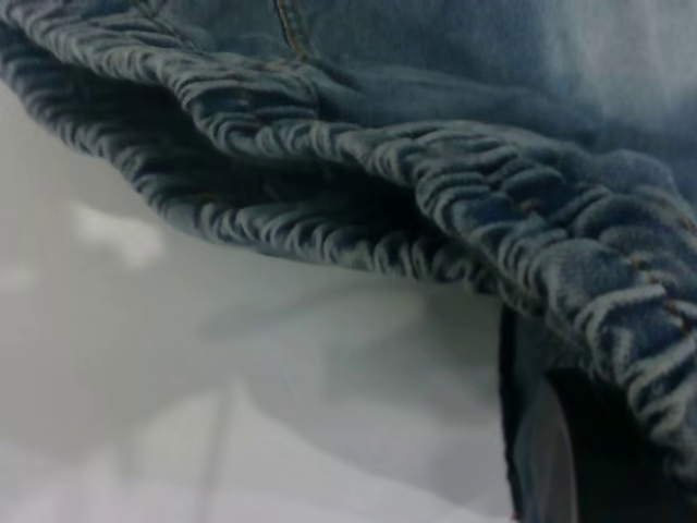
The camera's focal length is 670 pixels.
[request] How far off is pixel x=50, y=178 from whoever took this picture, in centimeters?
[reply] 24.4 cm.
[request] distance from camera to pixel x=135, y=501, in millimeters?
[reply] 261 mm.
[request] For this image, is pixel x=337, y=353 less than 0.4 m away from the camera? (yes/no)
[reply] Yes.
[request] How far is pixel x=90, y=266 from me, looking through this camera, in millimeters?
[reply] 251 mm.
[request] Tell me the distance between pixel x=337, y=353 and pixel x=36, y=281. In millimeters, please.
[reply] 123 mm.
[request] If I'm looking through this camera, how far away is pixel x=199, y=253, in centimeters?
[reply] 26.7 cm.
